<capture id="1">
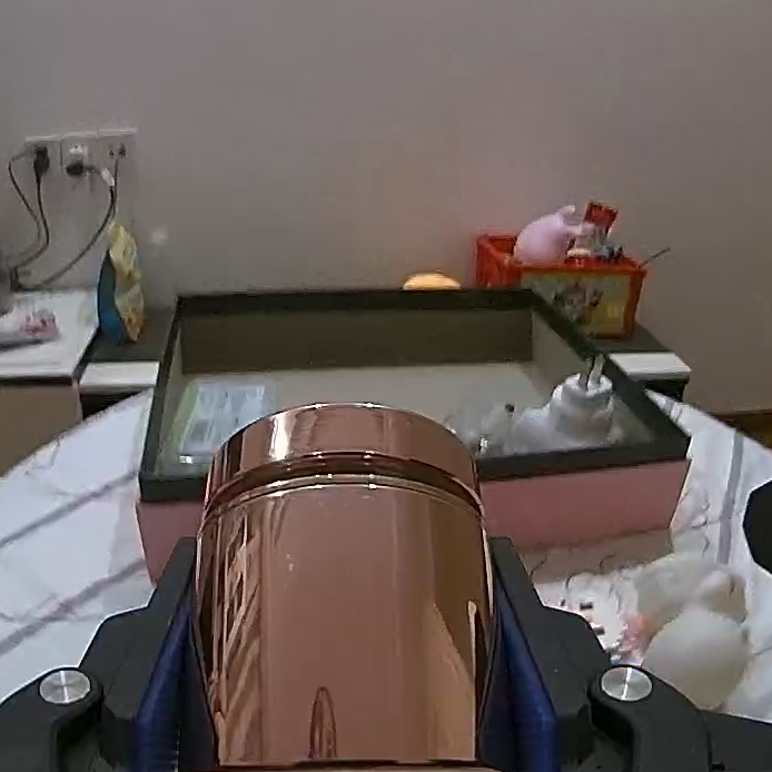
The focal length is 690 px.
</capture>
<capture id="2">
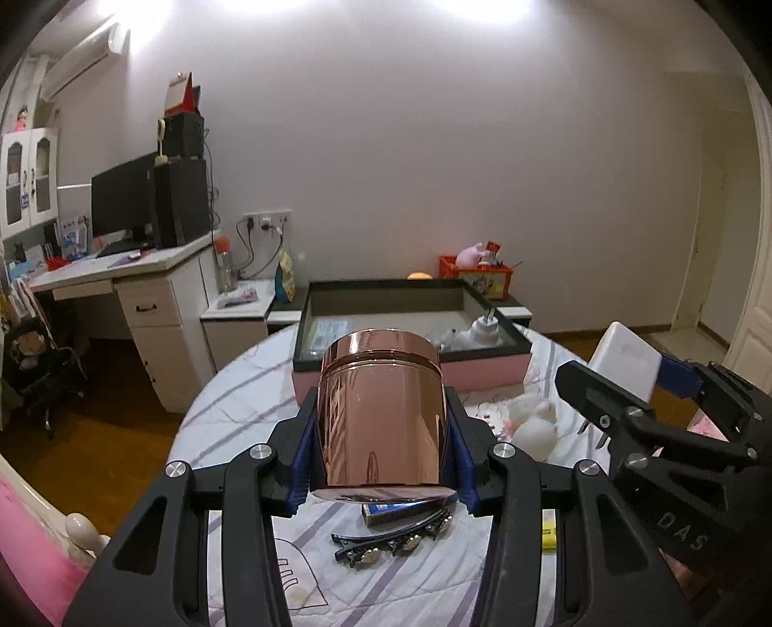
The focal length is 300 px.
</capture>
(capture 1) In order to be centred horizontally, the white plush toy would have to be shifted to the left.
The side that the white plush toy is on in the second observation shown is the right.
